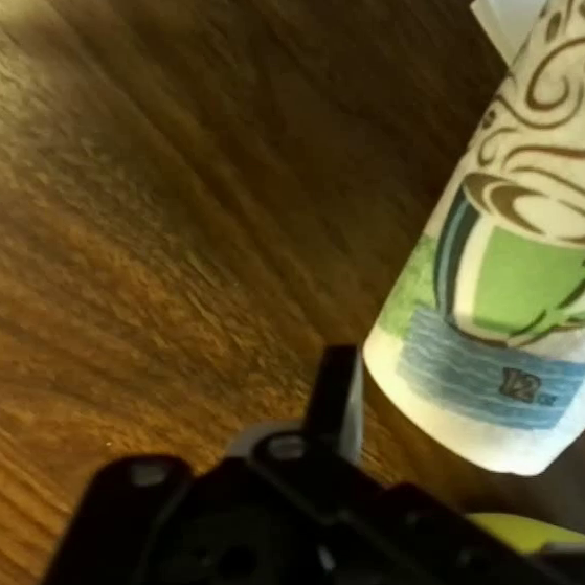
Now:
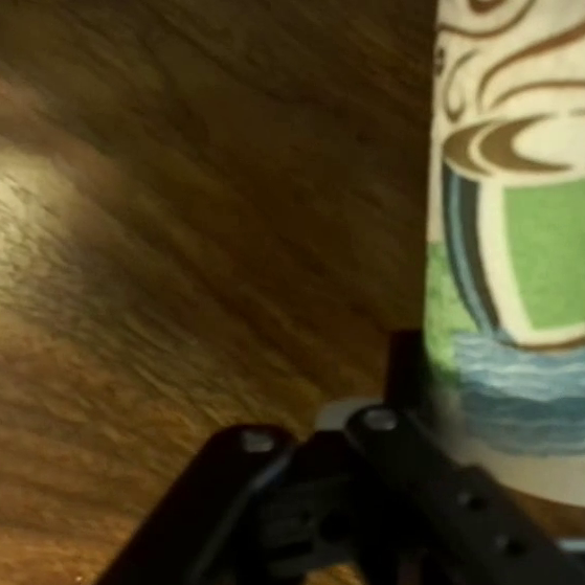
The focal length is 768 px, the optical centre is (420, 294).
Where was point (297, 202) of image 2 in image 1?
[340, 193]
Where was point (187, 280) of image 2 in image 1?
[242, 236]
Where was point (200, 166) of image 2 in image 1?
[273, 151]
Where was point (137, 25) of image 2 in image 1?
[250, 32]
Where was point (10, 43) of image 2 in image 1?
[150, 25]
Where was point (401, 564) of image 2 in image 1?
on the gripper
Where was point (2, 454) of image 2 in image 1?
[71, 339]
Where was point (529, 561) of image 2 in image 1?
on the gripper
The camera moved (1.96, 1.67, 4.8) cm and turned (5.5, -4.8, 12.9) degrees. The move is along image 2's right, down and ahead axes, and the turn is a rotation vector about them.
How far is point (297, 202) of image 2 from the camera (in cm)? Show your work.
Same point in image 1: (340, 193)
Lens distortion: small
With the camera's turn undone = (340, 193) rotated by (-5.5, 4.8, -12.9) degrees = (392, 280)
Shift in x = 392 - 297 = 95 px
Pixels from centre = 392 - 420 = -28 px
Depth = (focal length * move right - pixels from centre * move ahead) / shift = (768 * 1.96 - (-28) * 4.8) / 95 = (1505.28 - (-134.4)) / 95 = 1639.68 / 95 = 17.3 cm
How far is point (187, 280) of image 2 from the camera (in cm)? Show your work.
Same point in image 1: (242, 236)
Lens distortion: small
With the camera's turn undone = (242, 236) rotated by (-5.5, 4.8, -12.9) degrees = (308, 343)
Shift in x = 308 - 187 = 121 px
Pixels from centre = 308 - 420 = -112 px
Depth = (focal length * move right - pixels from centre * move ahead) / shift = (768 * 1.96 - (-112) * 4.8) / 121 = (1505.28 - (-537.6)) / 121 = 2042.88 / 121 = 16.9 cm
